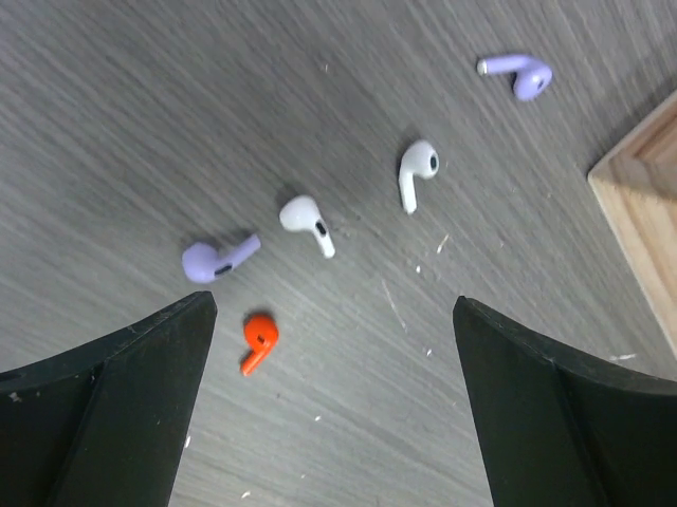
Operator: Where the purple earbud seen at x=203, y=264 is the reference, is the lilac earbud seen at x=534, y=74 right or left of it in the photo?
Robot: Right.
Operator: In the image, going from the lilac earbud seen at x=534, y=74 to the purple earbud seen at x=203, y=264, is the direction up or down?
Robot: Down.
